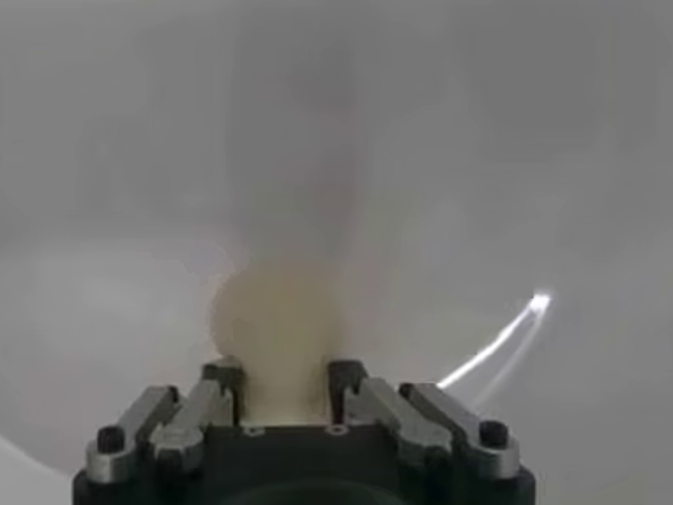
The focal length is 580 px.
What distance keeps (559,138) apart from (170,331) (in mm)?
192

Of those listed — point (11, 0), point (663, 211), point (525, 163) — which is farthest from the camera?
point (663, 211)

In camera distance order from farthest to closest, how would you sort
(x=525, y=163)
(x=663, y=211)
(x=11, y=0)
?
(x=663, y=211), (x=525, y=163), (x=11, y=0)

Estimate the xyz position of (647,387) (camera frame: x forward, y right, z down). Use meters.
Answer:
(0.323, 0.157, 0.069)

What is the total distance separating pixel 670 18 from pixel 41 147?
291 millimetres

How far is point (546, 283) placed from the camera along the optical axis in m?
0.29

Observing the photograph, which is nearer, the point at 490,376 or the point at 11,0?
the point at 11,0

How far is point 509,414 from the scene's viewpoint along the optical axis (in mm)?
301

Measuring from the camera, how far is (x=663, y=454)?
0.33m

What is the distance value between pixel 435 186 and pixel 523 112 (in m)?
0.05

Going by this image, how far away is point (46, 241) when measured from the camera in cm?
23.1

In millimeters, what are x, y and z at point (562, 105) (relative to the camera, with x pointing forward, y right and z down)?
(270, 98, -65)

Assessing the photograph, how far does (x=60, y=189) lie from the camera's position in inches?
9.00

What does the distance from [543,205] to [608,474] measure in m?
0.15

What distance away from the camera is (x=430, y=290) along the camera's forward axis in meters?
0.28

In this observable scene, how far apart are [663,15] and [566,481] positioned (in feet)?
0.77

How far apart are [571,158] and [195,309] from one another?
0.18m

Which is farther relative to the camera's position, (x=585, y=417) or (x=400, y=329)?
(x=585, y=417)

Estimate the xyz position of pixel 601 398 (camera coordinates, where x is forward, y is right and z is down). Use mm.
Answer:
(316, 132, 73)

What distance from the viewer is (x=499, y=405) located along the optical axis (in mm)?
297

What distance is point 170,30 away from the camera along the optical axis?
23.2cm

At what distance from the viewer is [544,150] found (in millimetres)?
272

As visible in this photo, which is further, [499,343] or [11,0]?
[499,343]
